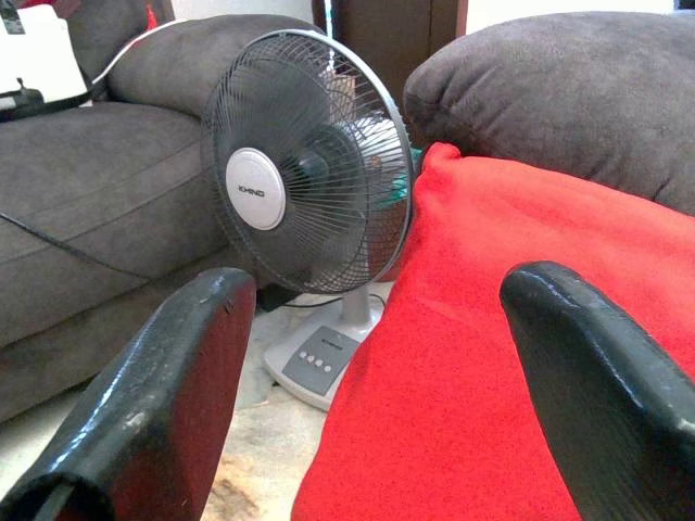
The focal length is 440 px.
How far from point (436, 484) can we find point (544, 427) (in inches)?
8.36

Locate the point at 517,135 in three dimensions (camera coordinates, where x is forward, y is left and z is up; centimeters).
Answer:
(32.2, -12.3, 9.1)

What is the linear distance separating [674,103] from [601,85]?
0.052 meters

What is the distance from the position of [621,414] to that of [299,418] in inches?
27.45

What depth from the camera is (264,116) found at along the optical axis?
0.522 metres

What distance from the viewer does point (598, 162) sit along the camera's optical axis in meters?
0.292

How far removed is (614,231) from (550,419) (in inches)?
8.48

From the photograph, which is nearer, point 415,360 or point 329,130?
point 415,360

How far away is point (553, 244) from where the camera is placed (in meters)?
0.269

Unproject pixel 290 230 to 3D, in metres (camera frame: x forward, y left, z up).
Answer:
(0.528, 0.070, 0.034)

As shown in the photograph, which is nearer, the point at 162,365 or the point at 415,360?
the point at 162,365

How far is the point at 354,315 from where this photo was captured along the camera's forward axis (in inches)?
30.96

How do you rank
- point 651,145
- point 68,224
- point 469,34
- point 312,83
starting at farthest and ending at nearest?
point 68,224 > point 312,83 > point 469,34 > point 651,145

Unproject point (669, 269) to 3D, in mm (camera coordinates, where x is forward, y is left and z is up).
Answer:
(237, -173, -6)

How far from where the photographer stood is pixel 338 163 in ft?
1.675

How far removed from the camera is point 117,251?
0.621m

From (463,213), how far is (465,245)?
1.00 inches

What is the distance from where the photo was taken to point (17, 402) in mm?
633

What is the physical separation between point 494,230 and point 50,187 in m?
0.563

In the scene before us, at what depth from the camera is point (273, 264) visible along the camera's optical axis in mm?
576

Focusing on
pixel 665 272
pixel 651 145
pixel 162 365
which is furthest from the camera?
pixel 651 145

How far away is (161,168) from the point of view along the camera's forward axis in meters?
0.646

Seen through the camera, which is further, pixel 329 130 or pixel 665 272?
pixel 329 130
